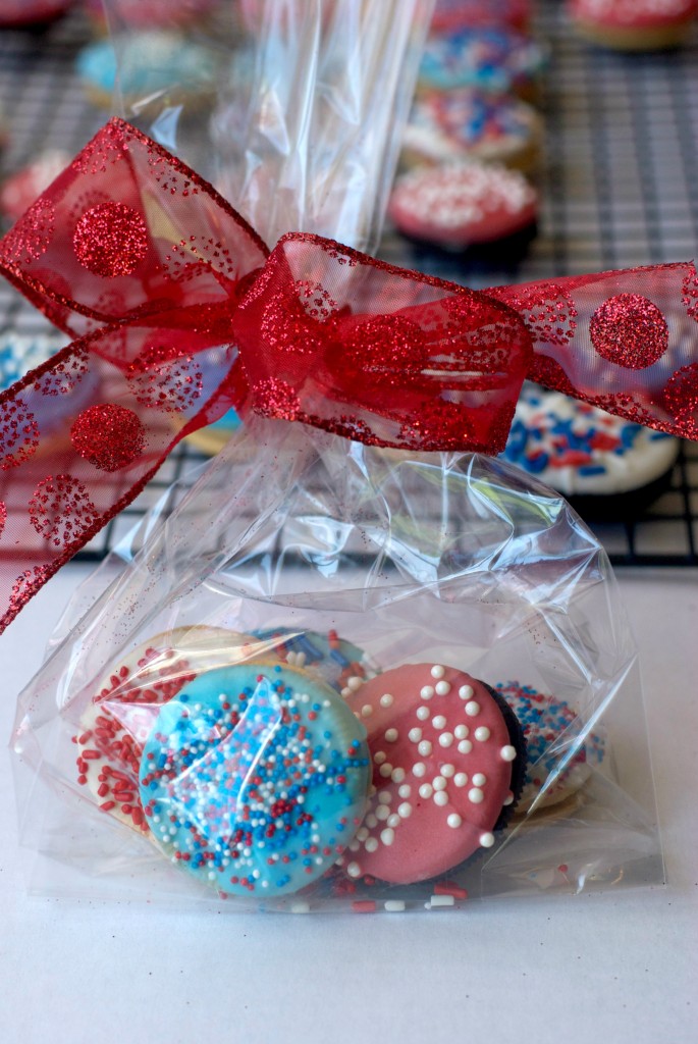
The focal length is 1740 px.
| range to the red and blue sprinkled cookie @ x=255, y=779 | 33.2 centimetres. |
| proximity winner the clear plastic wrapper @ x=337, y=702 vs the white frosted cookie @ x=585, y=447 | The clear plastic wrapper. |
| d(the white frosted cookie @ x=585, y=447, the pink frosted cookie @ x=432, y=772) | 12.8 centimetres. |
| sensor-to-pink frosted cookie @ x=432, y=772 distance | 33.9 centimetres. |
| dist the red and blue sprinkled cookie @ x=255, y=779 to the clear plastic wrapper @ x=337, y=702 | 2.2 centimetres. |
